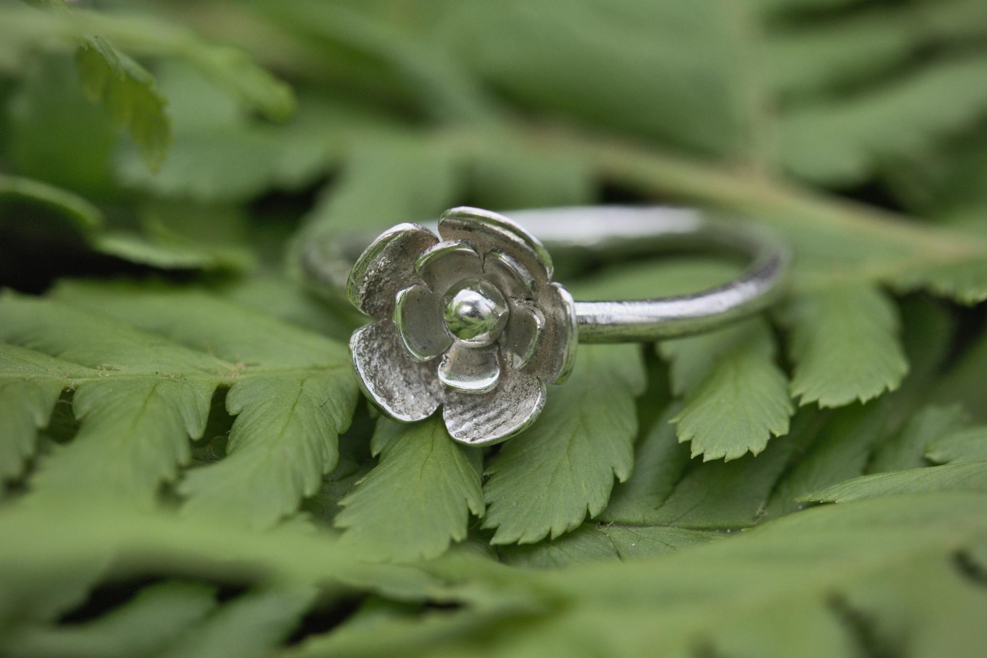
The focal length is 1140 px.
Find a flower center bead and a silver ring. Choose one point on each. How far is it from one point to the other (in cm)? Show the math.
Flower center bead: pixel (475, 312), depth ≈ 4.7 cm
Silver ring: pixel (512, 305), depth ≈ 4.8 cm
Difference across the image ≈ 0.2 cm
Depth difference = 4.8 - 4.7 = 0.1 cm
Total distance = √(difference across the image² + depth difference²) = √(0.2² + 0.1²) = 0.2 cm
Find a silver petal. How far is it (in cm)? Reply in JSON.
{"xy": [496, 238], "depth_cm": 4.6}
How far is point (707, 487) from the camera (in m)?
0.047
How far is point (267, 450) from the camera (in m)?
0.042
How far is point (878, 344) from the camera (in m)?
0.051
